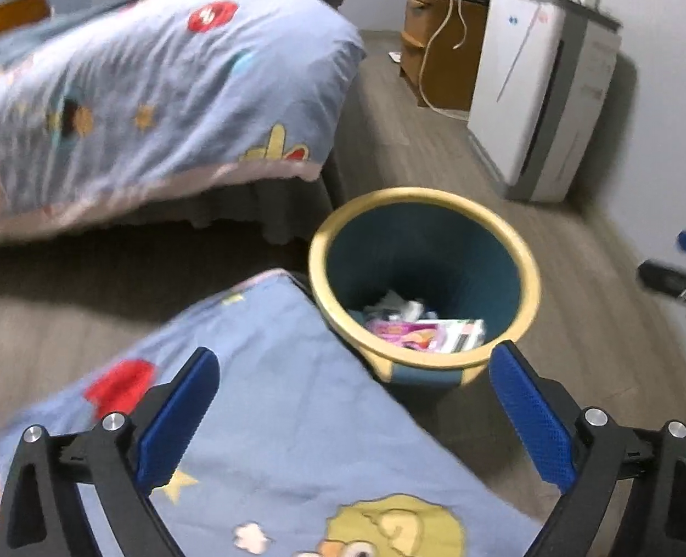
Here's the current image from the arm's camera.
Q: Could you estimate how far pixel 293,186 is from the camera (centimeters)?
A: It's about 50.6 cm away.
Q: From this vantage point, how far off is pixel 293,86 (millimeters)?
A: Looks like 317 mm.
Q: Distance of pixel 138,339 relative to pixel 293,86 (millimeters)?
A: About 546 mm.
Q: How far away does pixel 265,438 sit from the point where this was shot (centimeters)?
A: I'd estimate 26.6 cm.
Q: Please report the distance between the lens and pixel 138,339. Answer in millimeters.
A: Somewhere near 574 mm.
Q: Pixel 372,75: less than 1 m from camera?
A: no
